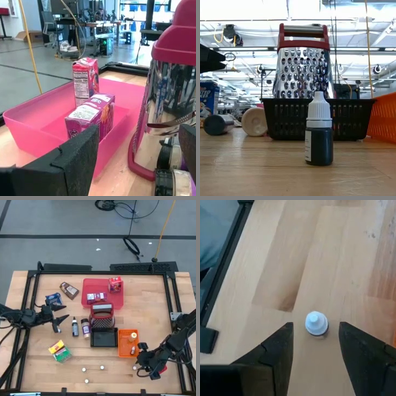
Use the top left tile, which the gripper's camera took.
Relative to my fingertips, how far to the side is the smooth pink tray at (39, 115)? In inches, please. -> About 7.1 in left.
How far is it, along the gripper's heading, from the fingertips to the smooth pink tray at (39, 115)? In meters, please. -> It's 0.233 m.
